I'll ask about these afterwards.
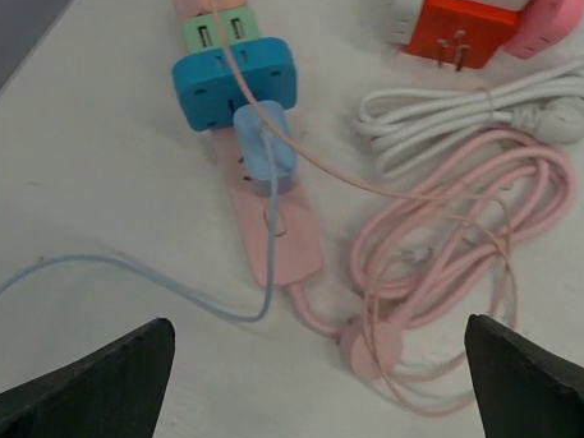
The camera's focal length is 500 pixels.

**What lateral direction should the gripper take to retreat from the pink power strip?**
Left.

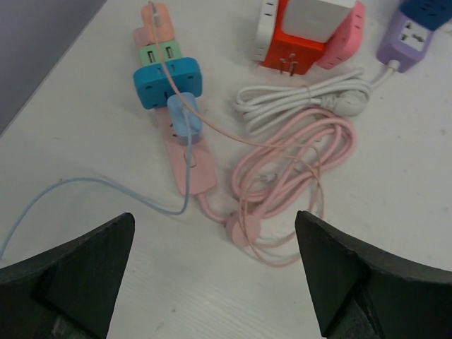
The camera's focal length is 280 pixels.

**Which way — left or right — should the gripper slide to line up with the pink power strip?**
Right.

